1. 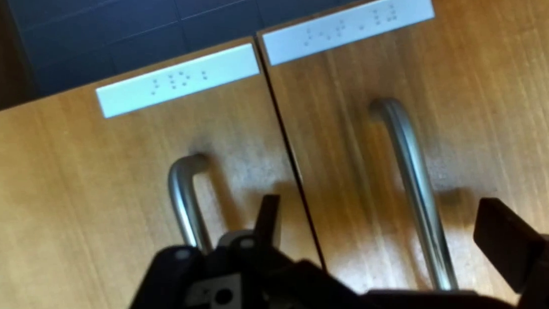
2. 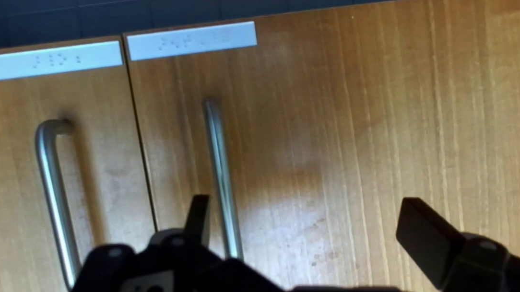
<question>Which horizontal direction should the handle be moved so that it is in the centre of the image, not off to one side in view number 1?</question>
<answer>left</answer>
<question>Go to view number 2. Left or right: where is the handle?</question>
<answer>left</answer>
